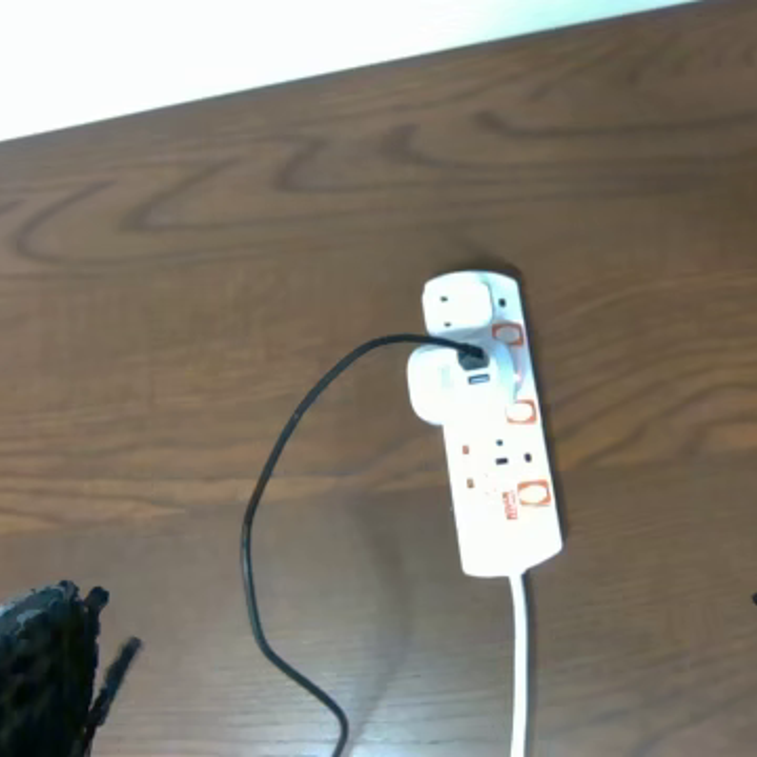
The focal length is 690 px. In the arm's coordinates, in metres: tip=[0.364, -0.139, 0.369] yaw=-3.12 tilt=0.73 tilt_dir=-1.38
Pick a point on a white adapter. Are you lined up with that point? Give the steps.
White adapter: at (478, 400)
Spot straight below the gripper: (501, 589)
Offset right in the image ≈ -0.009 m
Offset up in the image ≈ 0.114 m
Image right, in the arm's axes = (cos(yaw), sin(yaw)) = (cos(-3.12), sin(-3.12)) = (-1.000, -0.022)
Image up, in the arm's axes = (-sin(yaw), cos(yaw)) = (0.022, -1.000)
Move = offset right × image right + offset up × image up = -0.009 × (-1.000, -0.022) + 0.114 × (0.022, -1.000) = (0.012, -0.114) m
Target = tip + move = (0.364, -0.139) + (0.012, -0.114) = (0.376, -0.253) m
Distance to move = √(0.012² + (-0.114)²) = 0.115 m
Lined up (within 0.02 m)? 0.115 ≥ 0.02, so no
